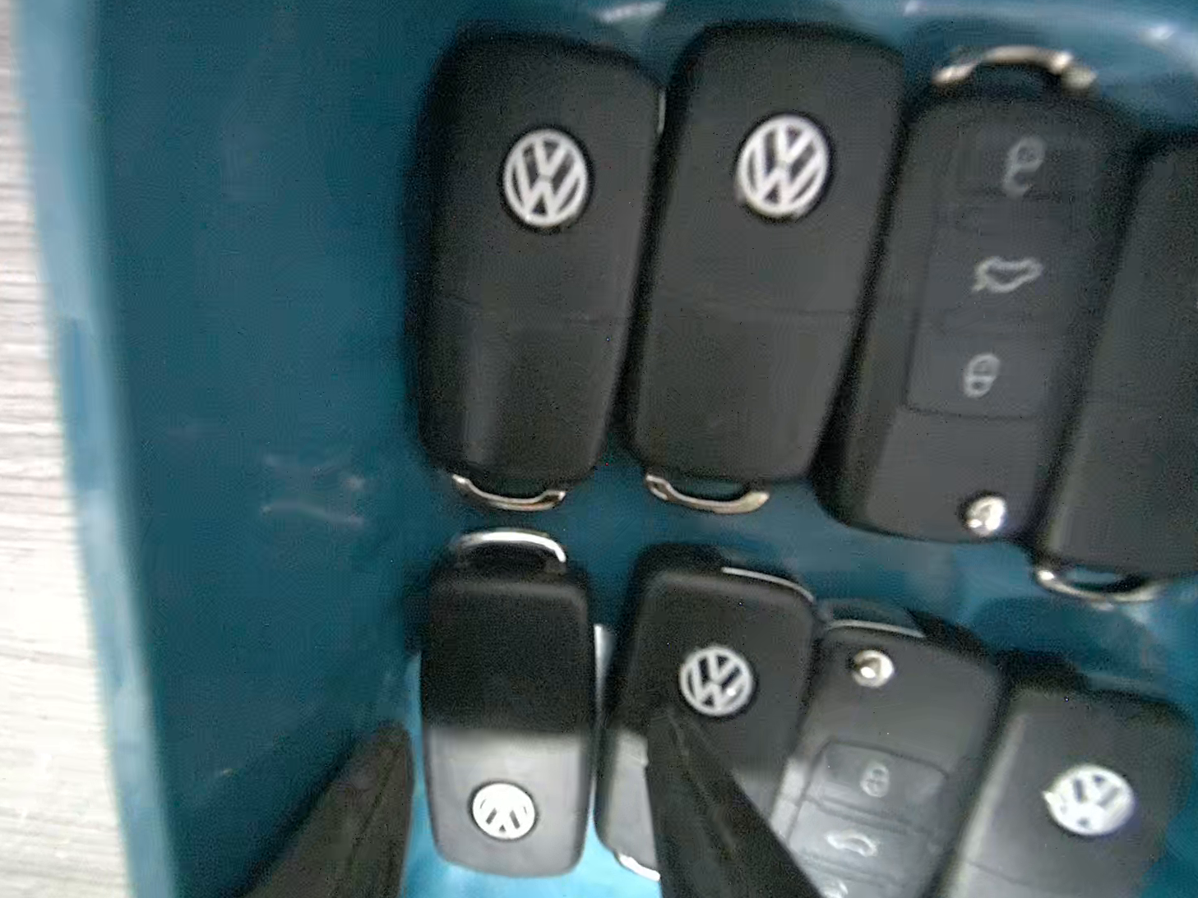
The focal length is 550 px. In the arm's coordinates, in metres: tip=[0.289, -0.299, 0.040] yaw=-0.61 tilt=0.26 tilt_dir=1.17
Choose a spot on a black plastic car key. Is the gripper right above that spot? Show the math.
Black plastic car key: at (504, 710)
Spot straight below the gripper: (523, 713)
Error right in the image ≈ -0.003 m
Error up in the image ≈ 0.000 m
Image right, in the arm's axes = (cos(yaw), sin(yaw)) = (cos(-0.61), sin(-0.61)) = (0.820, -0.573)
Image up, in the arm's axes = (-sin(yaw), cos(yaw)) = (0.573, 0.820)
Move = error right × image right + error up × image up = -0.003 × (0.820, -0.573) + 0.000 × (0.573, 0.820) = (-0.002, 0.002) m
Target = tip + move = (0.289, -0.299) + (-0.002, 0.002) = (0.287, -0.297) m
Length of the move = √((-0.002)² + 0.002²) = 0.003 m
Lined up (within 0.02 m)? 0.003 < 0.02, so yes
